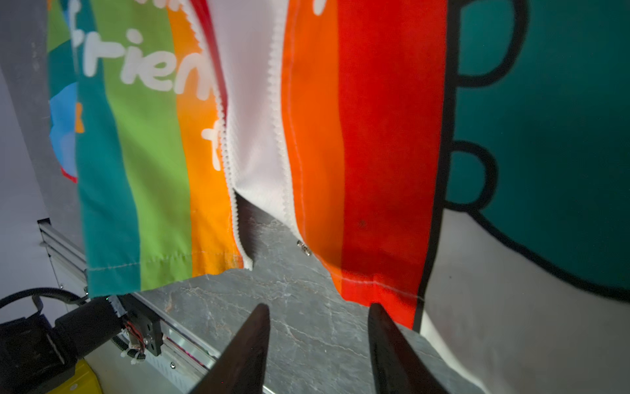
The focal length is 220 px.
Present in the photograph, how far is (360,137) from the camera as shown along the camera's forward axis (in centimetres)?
8.6

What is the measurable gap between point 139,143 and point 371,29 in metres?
0.144

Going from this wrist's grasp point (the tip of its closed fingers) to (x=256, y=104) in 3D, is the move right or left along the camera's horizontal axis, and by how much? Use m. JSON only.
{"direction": "left", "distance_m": 0.030}

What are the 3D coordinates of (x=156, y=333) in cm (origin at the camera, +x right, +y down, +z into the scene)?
(-22.9, 18.9, 31.1)

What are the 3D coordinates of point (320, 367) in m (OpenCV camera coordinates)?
(0.002, 0.138, 0.183)

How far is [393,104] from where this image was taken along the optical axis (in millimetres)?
78

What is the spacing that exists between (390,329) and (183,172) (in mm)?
148

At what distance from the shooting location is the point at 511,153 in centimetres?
6.7

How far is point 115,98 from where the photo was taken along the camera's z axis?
126 millimetres

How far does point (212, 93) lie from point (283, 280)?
0.136 metres

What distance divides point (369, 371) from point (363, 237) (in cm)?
12.2

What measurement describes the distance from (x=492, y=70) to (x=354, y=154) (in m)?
0.048

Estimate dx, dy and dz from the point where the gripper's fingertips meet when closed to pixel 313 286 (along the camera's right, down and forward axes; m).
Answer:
(-0.003, 0.017, 0.071)

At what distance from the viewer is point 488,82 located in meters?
0.065

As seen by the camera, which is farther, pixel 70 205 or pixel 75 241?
pixel 75 241

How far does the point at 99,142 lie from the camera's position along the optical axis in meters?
0.131

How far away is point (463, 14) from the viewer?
6.3cm

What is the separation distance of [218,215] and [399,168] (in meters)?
0.134

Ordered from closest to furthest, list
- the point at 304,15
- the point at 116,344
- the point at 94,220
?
the point at 304,15 → the point at 94,220 → the point at 116,344

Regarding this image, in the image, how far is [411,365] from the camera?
6.2 centimetres

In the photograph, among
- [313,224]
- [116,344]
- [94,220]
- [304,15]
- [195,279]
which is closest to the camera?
[304,15]

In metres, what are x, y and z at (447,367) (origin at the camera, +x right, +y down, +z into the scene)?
(0.077, 0.100, 0.133)

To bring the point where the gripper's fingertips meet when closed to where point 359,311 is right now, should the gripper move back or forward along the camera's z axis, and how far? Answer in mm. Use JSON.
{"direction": "forward", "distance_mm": 58}

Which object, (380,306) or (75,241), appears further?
(75,241)

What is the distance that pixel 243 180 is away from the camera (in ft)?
0.420

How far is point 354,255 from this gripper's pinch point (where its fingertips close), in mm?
30

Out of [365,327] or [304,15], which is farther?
[365,327]
